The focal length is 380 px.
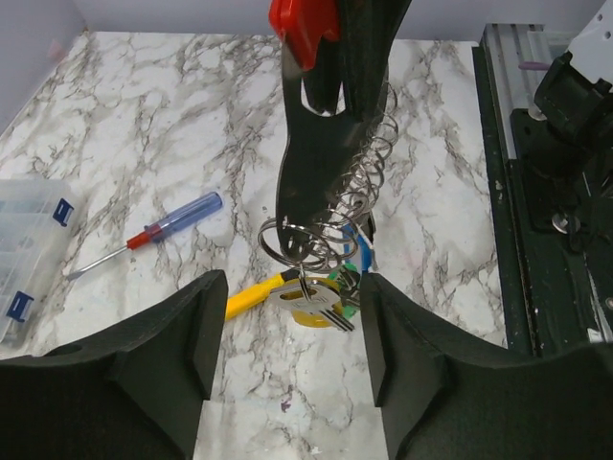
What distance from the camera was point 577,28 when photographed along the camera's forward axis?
0.61 meters

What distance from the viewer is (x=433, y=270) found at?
41.4cm

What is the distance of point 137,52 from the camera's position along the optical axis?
26.01 inches

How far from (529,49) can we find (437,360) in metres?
0.71

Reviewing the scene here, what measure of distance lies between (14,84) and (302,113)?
705 mm

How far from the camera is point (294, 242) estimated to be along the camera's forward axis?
0.12 metres

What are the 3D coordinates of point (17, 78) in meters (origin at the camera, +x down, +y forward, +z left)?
(-0.251, 0.597, 0.469)

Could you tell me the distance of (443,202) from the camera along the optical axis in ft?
1.51

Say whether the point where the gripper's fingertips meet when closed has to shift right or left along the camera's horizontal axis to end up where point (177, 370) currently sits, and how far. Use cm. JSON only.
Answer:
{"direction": "left", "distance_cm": 2.6}

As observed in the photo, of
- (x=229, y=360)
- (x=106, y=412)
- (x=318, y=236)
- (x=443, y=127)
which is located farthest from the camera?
(x=443, y=127)

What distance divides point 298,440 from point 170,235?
27.1cm

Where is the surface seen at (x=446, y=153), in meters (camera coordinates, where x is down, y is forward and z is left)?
(-0.108, 0.499, -0.183)

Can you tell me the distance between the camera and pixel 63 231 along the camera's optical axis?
0.45m

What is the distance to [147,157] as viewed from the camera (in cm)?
52.7

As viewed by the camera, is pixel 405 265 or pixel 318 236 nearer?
pixel 318 236

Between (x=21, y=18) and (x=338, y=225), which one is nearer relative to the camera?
(x=338, y=225)

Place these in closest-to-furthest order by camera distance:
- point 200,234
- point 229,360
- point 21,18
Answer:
point 229,360, point 200,234, point 21,18

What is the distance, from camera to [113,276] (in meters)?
0.43

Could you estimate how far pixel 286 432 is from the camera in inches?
13.39

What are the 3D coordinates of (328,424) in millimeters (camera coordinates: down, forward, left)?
(173, 342, -17)

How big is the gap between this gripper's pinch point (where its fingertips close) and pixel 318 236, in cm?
3.2

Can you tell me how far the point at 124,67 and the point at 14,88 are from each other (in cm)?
16.7

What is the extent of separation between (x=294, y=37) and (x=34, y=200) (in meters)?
0.48

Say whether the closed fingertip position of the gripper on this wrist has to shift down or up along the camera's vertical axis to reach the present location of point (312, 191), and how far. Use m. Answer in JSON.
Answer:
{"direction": "up", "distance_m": 0.033}

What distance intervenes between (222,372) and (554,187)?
0.44 m

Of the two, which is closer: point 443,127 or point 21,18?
point 443,127

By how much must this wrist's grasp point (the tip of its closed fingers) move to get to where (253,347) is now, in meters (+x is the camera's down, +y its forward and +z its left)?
(0.096, 0.233, 0.051)
